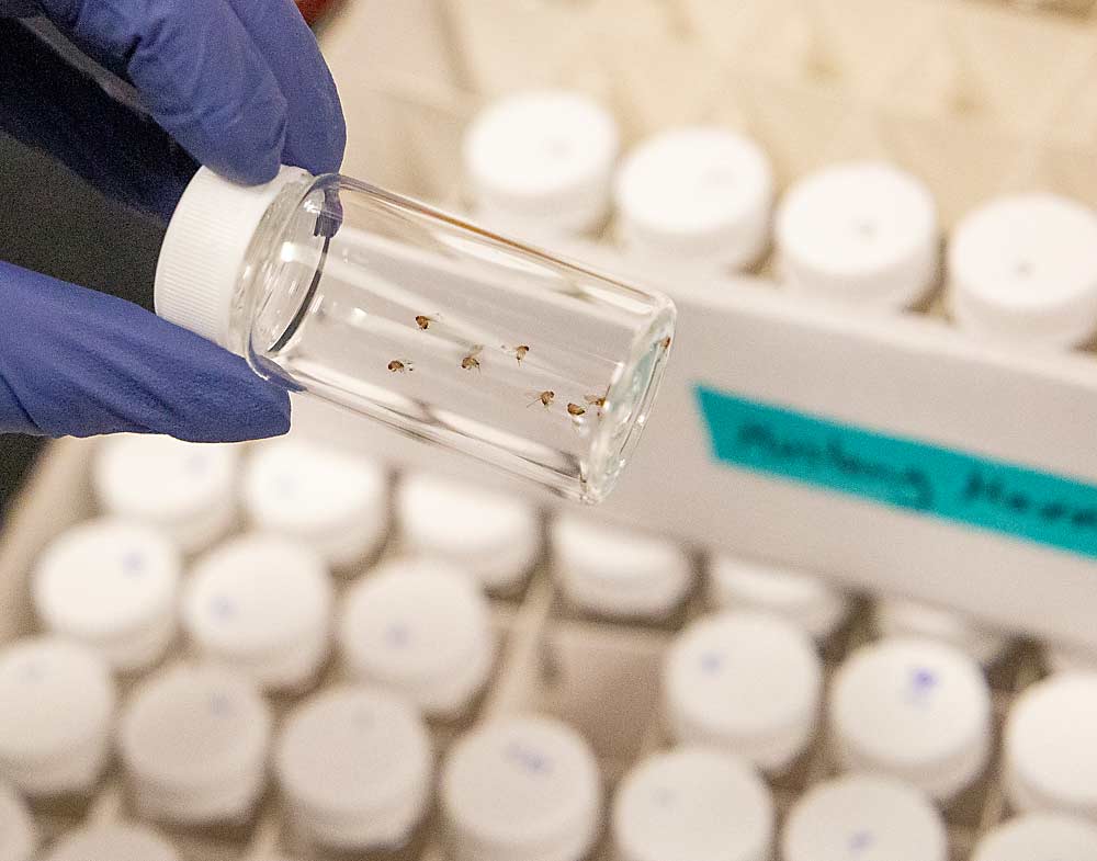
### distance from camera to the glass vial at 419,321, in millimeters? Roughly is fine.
273

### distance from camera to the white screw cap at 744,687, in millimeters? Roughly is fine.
326

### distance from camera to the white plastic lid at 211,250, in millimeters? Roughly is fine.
248

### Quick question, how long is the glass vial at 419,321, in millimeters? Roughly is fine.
64

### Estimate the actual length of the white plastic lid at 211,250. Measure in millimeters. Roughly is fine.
22

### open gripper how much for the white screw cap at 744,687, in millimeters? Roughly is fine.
25

